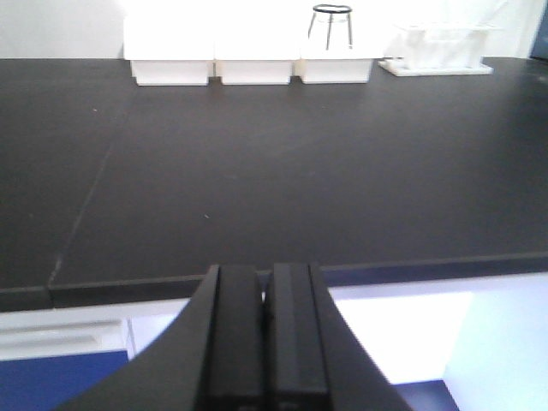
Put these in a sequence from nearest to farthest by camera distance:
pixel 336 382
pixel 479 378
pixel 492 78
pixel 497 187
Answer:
pixel 336 382 < pixel 497 187 < pixel 492 78 < pixel 479 378

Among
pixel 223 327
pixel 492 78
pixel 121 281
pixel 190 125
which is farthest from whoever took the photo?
pixel 492 78

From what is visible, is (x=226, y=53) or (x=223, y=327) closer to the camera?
(x=223, y=327)

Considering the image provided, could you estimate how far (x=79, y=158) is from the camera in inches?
20.76

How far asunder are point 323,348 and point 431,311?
3.245 ft

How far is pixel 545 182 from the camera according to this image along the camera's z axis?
19.83 inches

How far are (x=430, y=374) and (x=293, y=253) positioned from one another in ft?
3.057

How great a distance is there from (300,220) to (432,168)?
0.210 m

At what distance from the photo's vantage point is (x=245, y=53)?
2.533 ft

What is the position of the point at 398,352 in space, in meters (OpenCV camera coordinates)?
(0.326, 0.403, 1.033)

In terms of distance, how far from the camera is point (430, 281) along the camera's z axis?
39.2 centimetres

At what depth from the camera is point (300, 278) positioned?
0.357ft

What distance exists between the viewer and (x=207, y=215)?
0.425m

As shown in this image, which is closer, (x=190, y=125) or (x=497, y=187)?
(x=497, y=187)

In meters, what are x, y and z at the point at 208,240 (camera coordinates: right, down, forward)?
(-0.051, 0.050, 0.392)

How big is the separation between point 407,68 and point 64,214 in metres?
0.741

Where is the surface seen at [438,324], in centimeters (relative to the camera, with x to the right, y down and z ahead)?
(40.8, 32.2, 99.5)

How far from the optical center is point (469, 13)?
1.004 m

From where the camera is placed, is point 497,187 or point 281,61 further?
point 281,61

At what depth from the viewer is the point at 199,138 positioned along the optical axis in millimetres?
588

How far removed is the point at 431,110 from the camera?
2.330 feet

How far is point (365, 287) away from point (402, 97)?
485 millimetres

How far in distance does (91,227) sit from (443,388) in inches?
41.66
